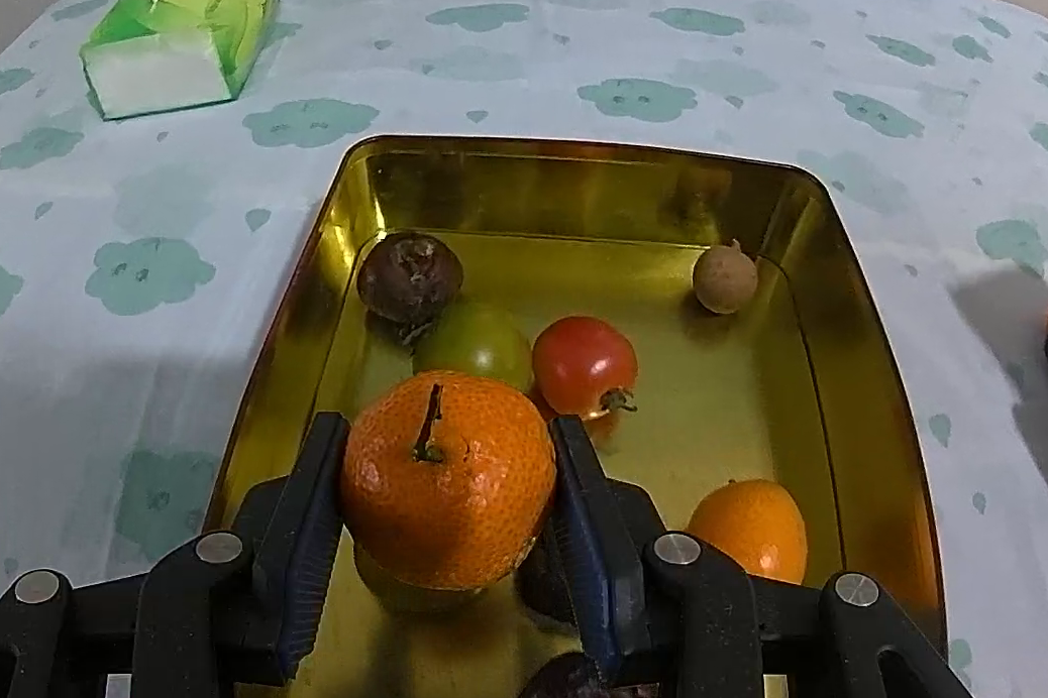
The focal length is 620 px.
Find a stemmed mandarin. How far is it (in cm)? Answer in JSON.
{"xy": [446, 482], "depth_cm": 8.9}
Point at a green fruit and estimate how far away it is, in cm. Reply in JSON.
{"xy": [477, 343], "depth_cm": 18.1}
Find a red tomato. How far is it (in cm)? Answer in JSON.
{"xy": [586, 365], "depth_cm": 17.9}
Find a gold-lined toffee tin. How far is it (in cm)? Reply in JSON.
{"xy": [880, 392], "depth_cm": 14.4}
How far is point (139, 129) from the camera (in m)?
0.326
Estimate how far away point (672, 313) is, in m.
0.219
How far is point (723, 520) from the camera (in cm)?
13.7
